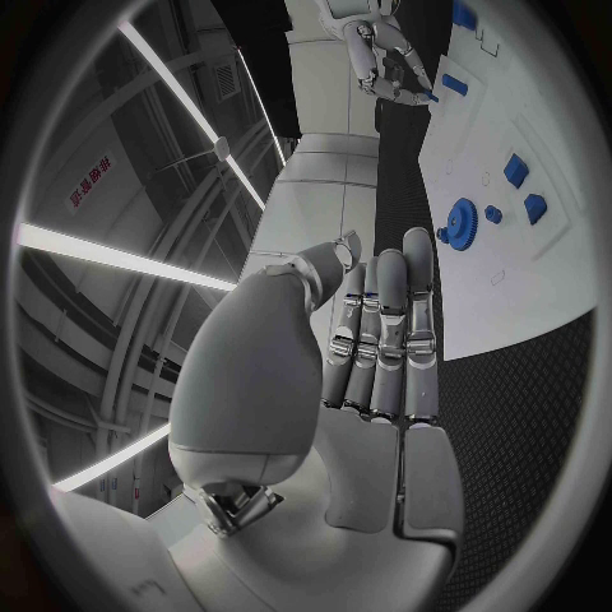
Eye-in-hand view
* **the gear seen at (459,218) camera range:** 0.17 meters.
* **distance from camera to point (450,222):** 0.19 meters.
* **dist the gear seen at (459,218) to point (450,222):** 0.02 meters.
* **point (157,311) camera depth:** 1.71 meters.
* **estimated depth of point (186,170):** 1.86 meters.
* **depth of point (309,202):** 1.65 meters.
* **depth to point (459,296):** 0.20 meters.
